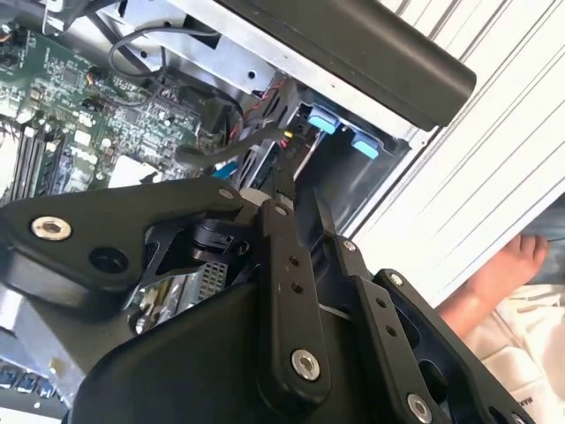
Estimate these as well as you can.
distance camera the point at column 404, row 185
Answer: 0.403 metres from the camera.
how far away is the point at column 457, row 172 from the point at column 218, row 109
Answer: About 0.274 metres, straight-line.
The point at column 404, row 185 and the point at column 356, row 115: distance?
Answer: Just about 0.229 metres.
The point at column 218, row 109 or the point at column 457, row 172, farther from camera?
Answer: The point at column 457, row 172 sits farther back.
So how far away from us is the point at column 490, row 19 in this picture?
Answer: It's 0.316 metres away.
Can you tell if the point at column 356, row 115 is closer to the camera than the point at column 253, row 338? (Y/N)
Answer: N
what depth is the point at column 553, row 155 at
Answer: It's 0.389 metres away.
